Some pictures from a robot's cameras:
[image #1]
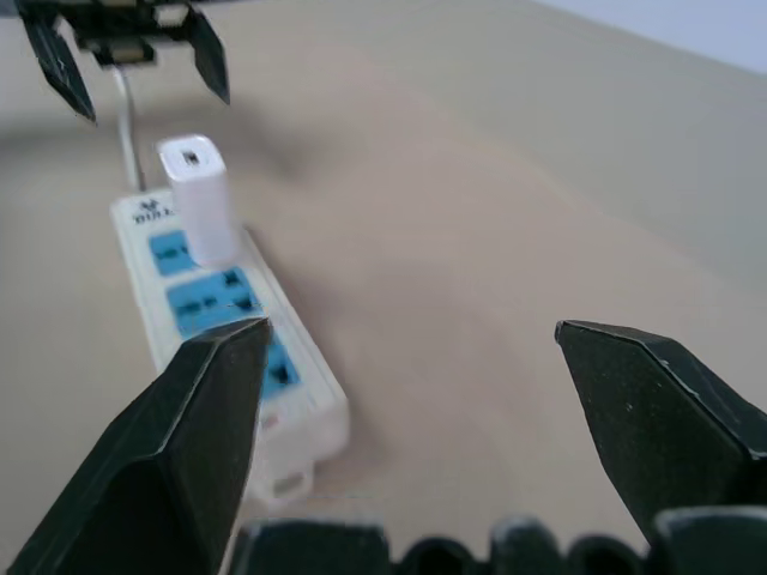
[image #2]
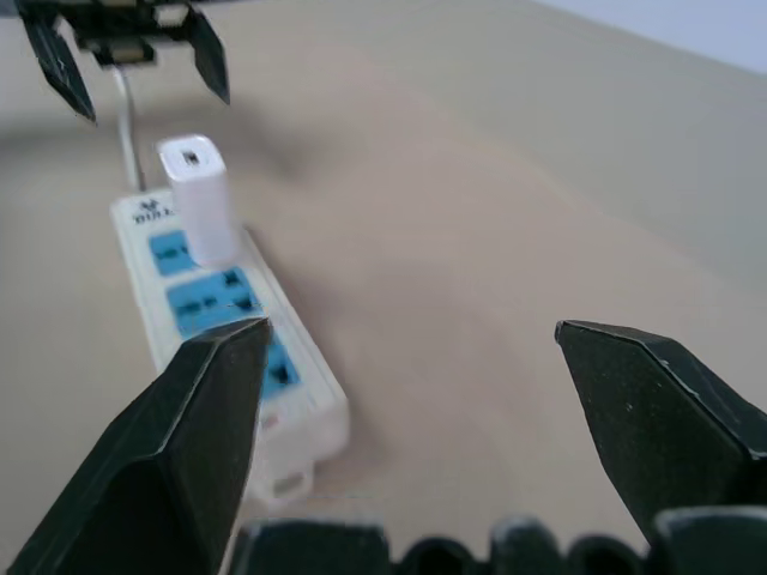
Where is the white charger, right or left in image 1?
left
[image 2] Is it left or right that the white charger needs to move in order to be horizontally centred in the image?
right
